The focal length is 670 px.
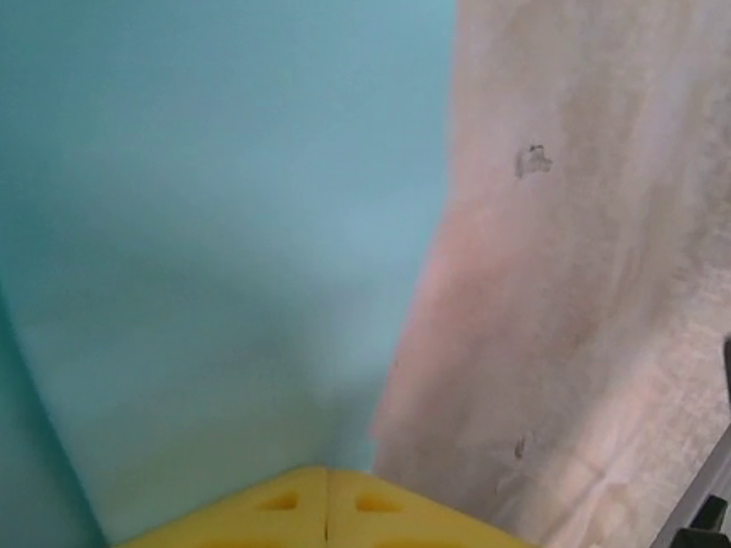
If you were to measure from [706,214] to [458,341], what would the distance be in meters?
0.153

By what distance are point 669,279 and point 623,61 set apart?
98 mm

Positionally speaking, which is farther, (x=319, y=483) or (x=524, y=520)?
(x=524, y=520)

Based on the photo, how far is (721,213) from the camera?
249 millimetres

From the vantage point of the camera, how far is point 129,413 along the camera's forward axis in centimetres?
6.9

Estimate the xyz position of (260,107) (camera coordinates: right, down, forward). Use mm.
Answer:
(-11, -18, 71)

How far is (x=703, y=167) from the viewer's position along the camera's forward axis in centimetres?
21.4

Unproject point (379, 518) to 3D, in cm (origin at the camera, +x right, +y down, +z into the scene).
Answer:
(0.1, 2.7, 7.5)

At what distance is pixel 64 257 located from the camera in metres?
0.059

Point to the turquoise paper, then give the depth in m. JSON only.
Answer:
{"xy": [181, 154], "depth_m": 0.065}

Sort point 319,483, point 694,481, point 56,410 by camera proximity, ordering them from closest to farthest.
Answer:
1. point 56,410
2. point 319,483
3. point 694,481

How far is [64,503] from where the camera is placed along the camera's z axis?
0.066 m

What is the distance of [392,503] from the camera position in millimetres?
80

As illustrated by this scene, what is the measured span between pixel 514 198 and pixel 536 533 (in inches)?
4.30

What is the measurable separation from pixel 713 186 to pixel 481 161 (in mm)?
155

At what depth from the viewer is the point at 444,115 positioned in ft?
0.320

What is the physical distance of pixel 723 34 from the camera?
19.2 cm

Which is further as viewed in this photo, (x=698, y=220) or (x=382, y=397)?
(x=698, y=220)
